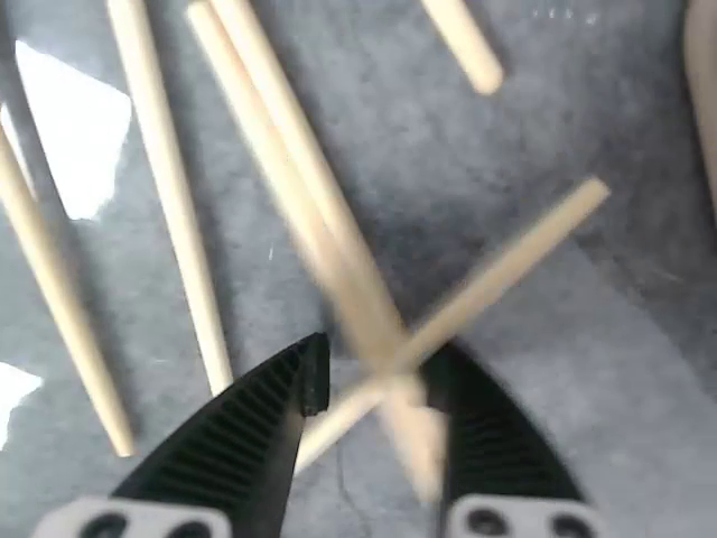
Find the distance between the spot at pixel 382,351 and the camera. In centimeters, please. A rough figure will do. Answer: 12 cm
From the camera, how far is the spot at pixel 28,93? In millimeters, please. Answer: 100 mm
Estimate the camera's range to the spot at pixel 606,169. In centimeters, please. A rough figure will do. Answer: 11 cm
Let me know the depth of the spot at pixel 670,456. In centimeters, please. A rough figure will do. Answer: 14 cm
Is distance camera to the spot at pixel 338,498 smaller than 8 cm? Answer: No
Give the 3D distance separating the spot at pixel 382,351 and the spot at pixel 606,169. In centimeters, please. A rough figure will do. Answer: 6 cm
